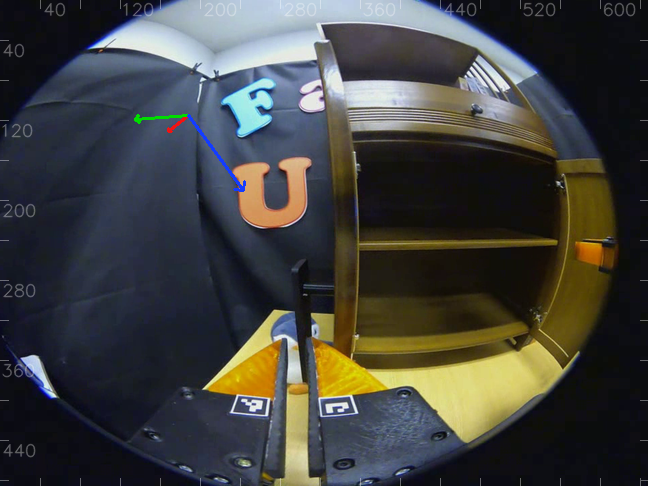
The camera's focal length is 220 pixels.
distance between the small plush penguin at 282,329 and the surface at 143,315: 463 millimetres
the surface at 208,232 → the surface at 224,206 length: 127 millimetres
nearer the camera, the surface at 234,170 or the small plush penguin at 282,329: the small plush penguin at 282,329
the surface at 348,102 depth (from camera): 309 millimetres
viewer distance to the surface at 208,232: 720 millimetres
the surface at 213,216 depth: 709 millimetres
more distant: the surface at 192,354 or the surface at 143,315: the surface at 192,354
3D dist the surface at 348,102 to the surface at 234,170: 551 millimetres
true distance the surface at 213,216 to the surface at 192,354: 588 millimetres
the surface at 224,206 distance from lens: 712 millimetres
